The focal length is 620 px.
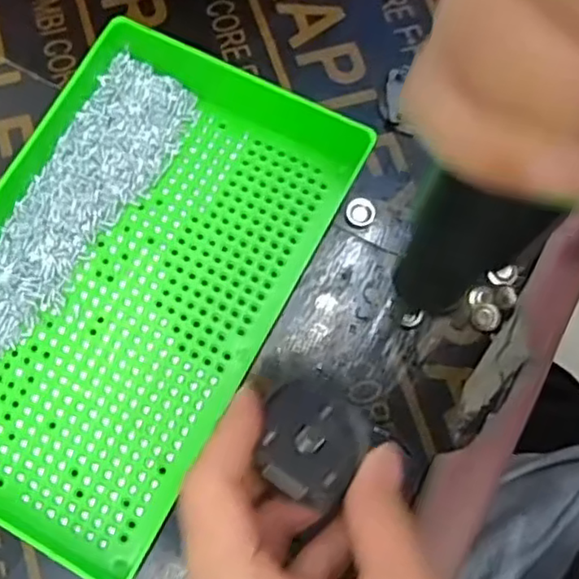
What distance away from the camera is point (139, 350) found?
293 millimetres

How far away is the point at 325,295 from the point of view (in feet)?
1.092

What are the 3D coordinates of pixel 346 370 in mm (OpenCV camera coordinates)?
(26, 42, 320)

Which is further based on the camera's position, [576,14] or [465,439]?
[465,439]

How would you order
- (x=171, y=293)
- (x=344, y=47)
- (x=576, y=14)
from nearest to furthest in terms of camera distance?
(x=576, y=14)
(x=171, y=293)
(x=344, y=47)

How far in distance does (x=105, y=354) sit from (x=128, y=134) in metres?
0.117

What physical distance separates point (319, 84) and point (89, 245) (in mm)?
165

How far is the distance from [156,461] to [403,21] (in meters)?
0.290

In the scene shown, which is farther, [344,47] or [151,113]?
[344,47]

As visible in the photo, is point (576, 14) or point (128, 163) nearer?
point (576, 14)

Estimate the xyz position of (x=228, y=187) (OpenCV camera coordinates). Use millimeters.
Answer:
(-34, -51, 335)

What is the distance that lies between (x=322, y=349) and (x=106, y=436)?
117mm

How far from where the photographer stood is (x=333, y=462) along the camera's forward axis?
0.226 metres

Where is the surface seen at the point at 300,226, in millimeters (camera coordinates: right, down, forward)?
(2, -30, 332)

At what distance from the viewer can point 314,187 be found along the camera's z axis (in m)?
0.342

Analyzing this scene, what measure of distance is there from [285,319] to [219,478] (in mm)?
143

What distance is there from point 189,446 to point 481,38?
20.6 cm

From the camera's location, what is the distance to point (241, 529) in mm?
179

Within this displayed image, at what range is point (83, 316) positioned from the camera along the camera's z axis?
11.61 inches

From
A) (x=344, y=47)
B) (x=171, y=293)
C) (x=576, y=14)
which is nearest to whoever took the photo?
(x=576, y=14)

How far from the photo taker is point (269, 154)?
345mm

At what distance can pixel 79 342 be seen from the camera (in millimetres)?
289

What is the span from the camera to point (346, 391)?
0.315 m
